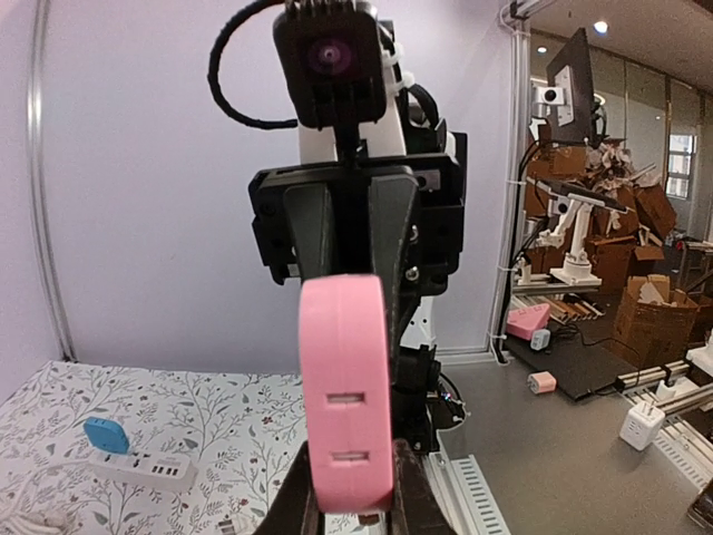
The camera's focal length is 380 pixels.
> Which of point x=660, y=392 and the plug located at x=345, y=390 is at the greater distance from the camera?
point x=660, y=392
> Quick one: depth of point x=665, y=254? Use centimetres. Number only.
344.8
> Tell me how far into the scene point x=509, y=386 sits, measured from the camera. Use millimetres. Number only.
680
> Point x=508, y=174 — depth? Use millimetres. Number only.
717
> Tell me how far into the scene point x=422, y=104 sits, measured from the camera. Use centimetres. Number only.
28.7
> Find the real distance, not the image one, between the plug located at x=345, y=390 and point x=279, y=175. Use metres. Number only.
0.124
